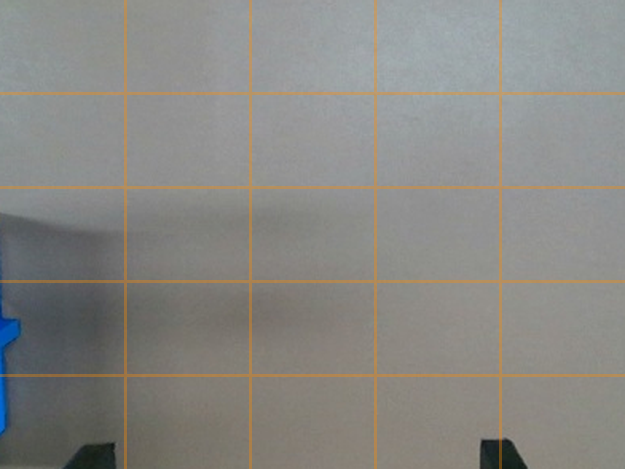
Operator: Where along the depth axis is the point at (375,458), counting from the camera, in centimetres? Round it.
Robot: The point at (375,458) is at a depth of 67 centimeters.
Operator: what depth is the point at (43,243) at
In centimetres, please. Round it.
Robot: The point at (43,243) has a depth from the camera of 64 centimeters.
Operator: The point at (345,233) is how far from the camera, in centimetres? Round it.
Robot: The scene depth at the point at (345,233) is 63 centimeters.
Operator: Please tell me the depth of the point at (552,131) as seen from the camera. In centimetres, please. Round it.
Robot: From the viewpoint of this photo, the point at (552,131) is 60 centimeters away.
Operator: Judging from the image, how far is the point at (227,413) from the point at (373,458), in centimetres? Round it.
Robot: A straight line from the point at (227,413) to the point at (373,458) would be 17 centimeters long.
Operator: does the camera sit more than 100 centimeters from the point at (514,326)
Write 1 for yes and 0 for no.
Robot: 0
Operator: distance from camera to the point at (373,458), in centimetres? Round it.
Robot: The z-distance from the camera to the point at (373,458) is 67 centimeters.
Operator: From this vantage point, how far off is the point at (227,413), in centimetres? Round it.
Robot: The camera is separated from the point at (227,413) by 67 centimeters.
